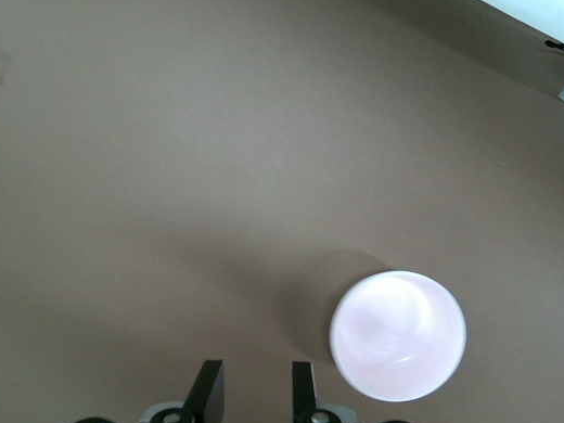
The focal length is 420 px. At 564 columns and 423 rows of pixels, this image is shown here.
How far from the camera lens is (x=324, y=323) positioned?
0.42 meters

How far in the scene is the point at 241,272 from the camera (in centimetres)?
41.6

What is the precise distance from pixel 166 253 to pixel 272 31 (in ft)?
0.78

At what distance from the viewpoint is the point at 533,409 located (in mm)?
436

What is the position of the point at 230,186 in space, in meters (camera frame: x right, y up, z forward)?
(-0.050, 0.025, 0.412)

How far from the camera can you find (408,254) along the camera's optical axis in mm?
422

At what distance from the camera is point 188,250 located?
1.355 ft

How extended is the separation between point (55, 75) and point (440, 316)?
434 millimetres

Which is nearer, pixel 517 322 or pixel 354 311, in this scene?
pixel 354 311

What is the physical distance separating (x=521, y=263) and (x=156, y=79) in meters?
0.41

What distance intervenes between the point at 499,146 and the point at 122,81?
1.229 ft

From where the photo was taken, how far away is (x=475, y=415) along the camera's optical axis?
43.3cm

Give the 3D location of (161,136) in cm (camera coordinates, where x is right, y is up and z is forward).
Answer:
(-11.6, 7.2, 40.7)

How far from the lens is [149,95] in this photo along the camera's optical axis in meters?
0.41

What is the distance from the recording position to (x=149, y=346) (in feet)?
1.36

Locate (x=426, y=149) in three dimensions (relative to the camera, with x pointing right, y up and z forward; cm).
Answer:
(14.3, 6.1, 41.7)

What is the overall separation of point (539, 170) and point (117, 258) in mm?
430

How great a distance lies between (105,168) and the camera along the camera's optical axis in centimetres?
40.6

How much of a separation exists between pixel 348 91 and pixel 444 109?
0.10 meters
